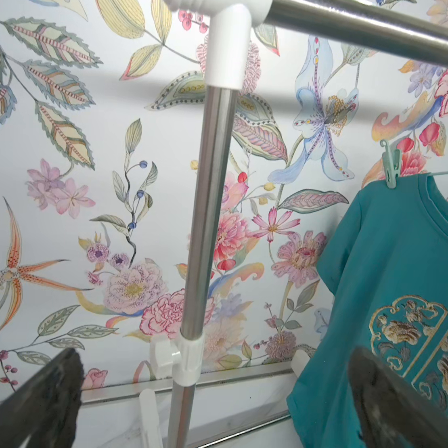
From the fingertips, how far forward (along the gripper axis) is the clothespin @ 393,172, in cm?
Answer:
About 31.8 cm, forward only.
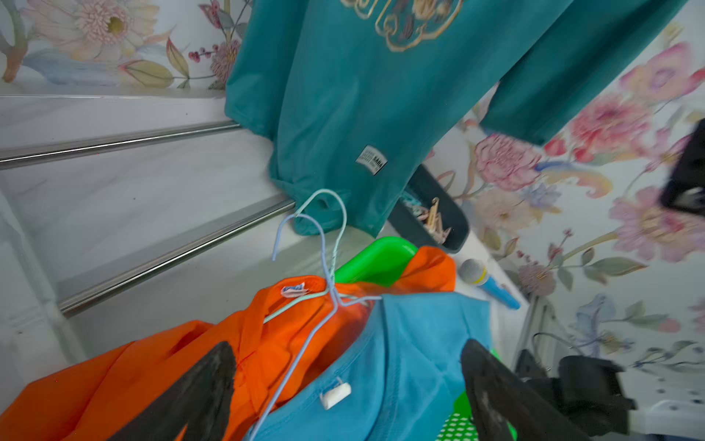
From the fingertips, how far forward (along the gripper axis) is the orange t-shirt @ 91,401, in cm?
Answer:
About 2.4 cm, forward only.
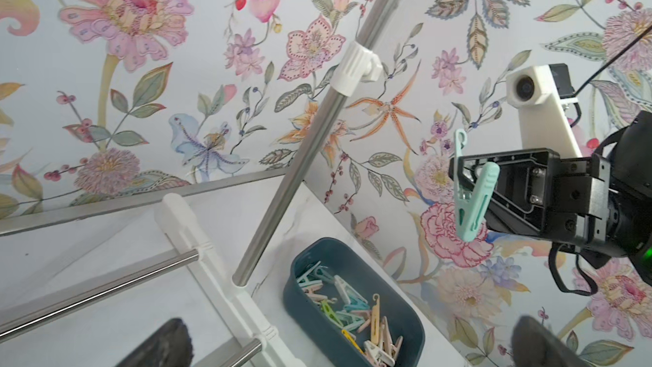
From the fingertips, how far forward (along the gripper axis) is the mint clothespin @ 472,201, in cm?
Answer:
About 12.7 cm, forward only.
